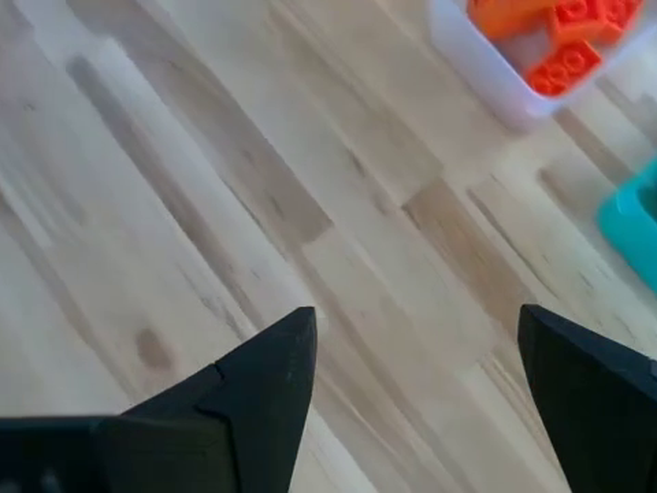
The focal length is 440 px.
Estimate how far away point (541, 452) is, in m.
0.294
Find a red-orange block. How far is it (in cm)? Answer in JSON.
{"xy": [571, 63], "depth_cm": 31.4}
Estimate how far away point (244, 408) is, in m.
0.063
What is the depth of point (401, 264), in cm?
31.4
